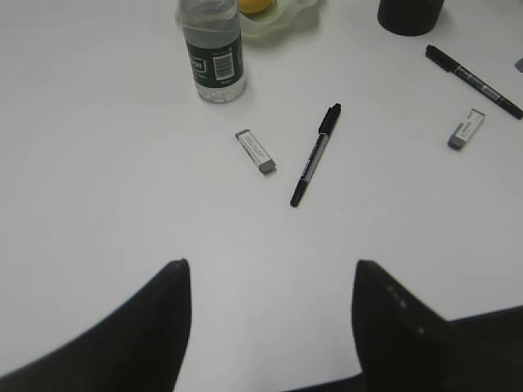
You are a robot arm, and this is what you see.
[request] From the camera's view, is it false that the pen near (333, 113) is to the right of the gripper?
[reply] no
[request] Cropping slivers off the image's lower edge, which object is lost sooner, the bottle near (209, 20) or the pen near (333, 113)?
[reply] the pen
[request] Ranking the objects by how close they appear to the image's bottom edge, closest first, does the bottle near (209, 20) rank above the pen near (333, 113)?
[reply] no
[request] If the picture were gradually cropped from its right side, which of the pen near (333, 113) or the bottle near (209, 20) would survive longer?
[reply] the bottle
